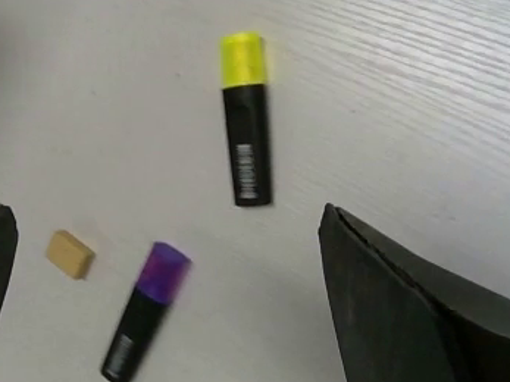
How wide is the yellow-capped highlighter at pixel <241, 50>, for grasping purposes? [millimetres] Answer in JSON. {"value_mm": 25}
What's the as-the-crow-flies distance from the yellow-capped highlighter at pixel <241, 50> to the tan eraser at pixel <68, 254>? [millimetres] Answer in JSON. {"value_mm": 190}
Distance of the purple highlighter at pixel <166, 266> from the lens? [millimetres] Answer in JSON. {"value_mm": 371}
Could you estimate how far the tan eraser is from the camera? [millimetres] Answer in JSON. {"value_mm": 411}
What is the length of the yellow-capped highlighter at pixel <241, 50> at its widest or tallest, whichever is longer? [millimetres] Answer in JSON. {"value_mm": 104}
depth from camera for the yellow-capped highlighter at pixel <241, 50>
[millimetres] Answer in JSON. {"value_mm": 347}
